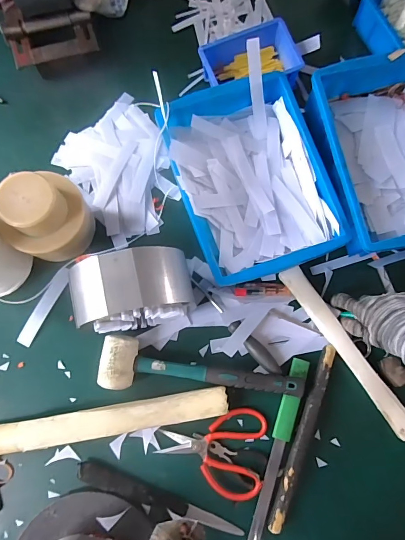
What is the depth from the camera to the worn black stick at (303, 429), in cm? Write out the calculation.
Opposite edges: (333, 347), (272, 534)
True size across the line of sight ≈ 28.3 cm
Apparent size = √((333 − 272)² + (534 − 347)²) = 197 px
Focal length ≈ 360 px
Depth = focal length × true size / apparent size = 360 × 28.3 / 197 = 51.7 cm
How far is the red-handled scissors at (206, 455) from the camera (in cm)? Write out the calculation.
Opposite edges: (161, 451), (267, 421)
True size across the line of sight ≈ 15.4 cm
Apparent size = √((267 − 161)² + (451 − 421)²) = 110 px
Depth = focal length × true size / apparent size = 360 × 15.4 / 110 = 50.4 cm
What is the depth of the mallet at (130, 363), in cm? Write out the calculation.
Opposite edges: (97, 370), (304, 378)
True size across the line of sight ≈ 29.6 cm
Apparent size = √((304 − 97)² + (378 − 370)²) = 207 px
Depth = focal length × true size / apparent size = 360 × 29.6 / 207 = 51.5 cm
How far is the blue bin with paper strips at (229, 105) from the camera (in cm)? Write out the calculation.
Opposite edges: (211, 87), (285, 271)
True size across the line of sight ≈ 29.6 cm
Apparent size = √((285 − 211)² + (271 − 87)²) = 198 px
Depth = focal length × true size / apparent size = 360 × 29.6 / 198 = 53.8 cm
